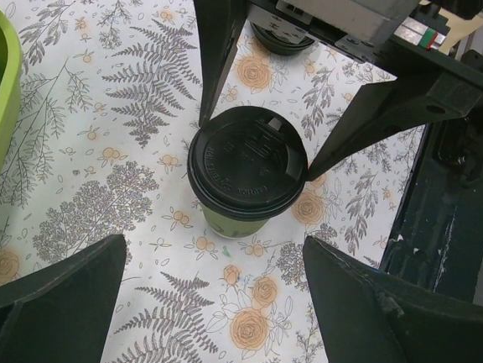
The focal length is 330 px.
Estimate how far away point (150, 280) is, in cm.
31.9
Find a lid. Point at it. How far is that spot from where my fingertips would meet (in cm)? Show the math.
Where the fingertips would meet: at (214, 243), depth ≈ 14.9 cm
Lid: at (246, 155), depth ≈ 23.8 cm
Forward = object depth - fingertip depth = 23.8 - 14.9 = 8.9 cm
Right of the fingertips ≈ 2.3 cm
Down from the fingertips ≈ -5.3 cm
Total distance = sqrt(forward^2 + right^2 + down^2) = sqrt(8.9^2 + 2.3^2 + (-5.3)^2) = 10.6 cm
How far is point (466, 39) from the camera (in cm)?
49.0
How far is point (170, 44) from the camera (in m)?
0.378
